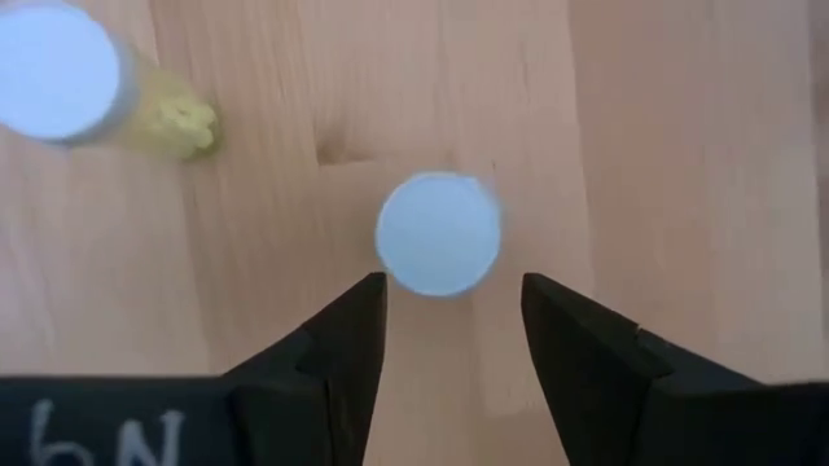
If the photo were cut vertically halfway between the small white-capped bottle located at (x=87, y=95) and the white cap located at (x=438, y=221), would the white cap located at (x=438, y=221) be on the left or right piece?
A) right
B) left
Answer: A
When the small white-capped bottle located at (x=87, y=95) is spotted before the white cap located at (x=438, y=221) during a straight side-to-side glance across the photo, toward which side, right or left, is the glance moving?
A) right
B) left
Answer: A
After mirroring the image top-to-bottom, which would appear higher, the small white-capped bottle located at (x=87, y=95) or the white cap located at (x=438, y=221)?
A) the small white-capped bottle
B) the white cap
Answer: B
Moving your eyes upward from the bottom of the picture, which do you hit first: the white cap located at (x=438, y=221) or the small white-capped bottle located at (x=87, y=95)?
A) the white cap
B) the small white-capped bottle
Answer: A
